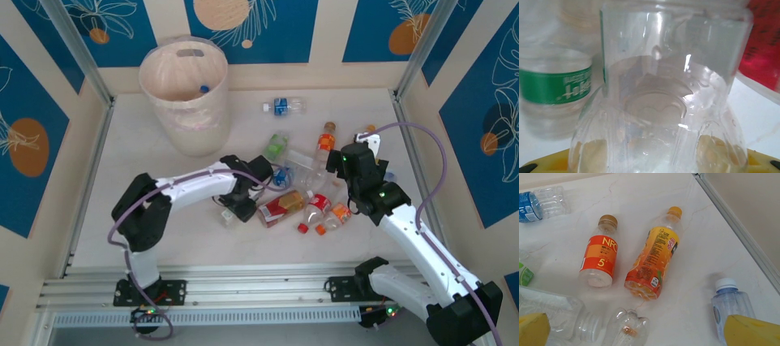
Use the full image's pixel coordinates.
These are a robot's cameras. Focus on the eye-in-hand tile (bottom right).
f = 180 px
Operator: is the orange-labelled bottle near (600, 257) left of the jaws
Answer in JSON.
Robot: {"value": true}
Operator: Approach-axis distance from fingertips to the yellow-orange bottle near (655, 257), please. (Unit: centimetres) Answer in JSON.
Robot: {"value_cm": 20.1}
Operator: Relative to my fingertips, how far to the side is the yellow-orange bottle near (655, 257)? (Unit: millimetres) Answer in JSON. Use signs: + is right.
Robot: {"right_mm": 33}
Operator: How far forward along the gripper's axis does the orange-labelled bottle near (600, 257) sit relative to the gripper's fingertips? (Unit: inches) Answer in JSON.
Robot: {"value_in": 7.9}
